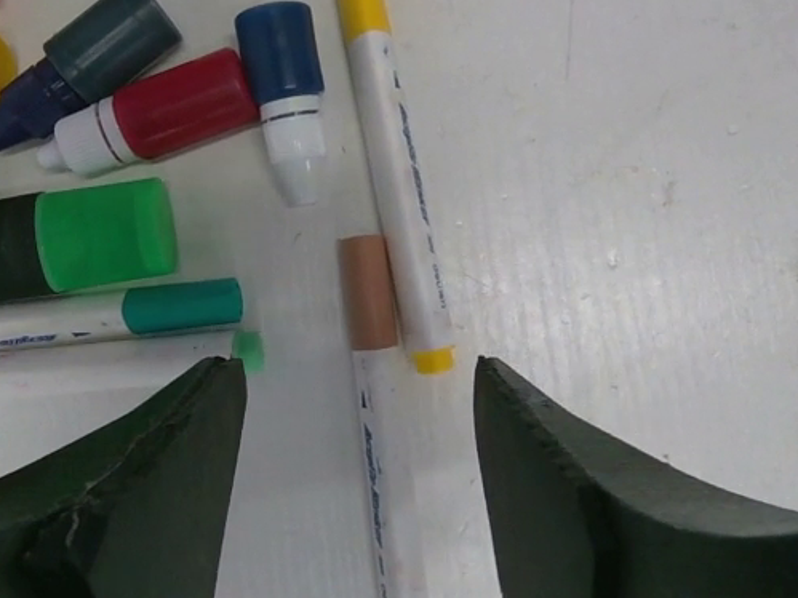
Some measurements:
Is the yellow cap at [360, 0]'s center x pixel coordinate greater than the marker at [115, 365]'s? yes
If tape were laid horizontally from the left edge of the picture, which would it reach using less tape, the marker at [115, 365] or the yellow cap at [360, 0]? the marker
